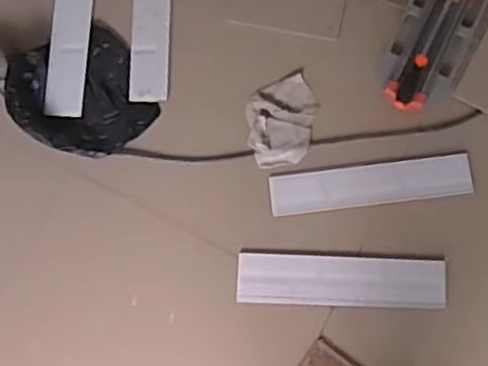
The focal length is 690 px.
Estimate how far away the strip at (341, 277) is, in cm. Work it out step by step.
Endpoints: (236, 277), (446, 285)
Actual span ~ 41.0 cm
Span in the image = sqrt((446 - 236)**2 + (285 - 277)**2) = 210 px
Distance = focal length * actual span / span in the image = 690 * 41.0 / 210 = 134.7 cm
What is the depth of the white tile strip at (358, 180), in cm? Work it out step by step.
Endpoints: (269, 197), (471, 172)
Actual span ~ 40.9 cm
Span in the image = sqrt((471 - 269)**2 + (197 - 172)**2) = 204 px
Distance = focal length * actual span / span in the image = 690 * 40.9 / 204 = 138.3 cm
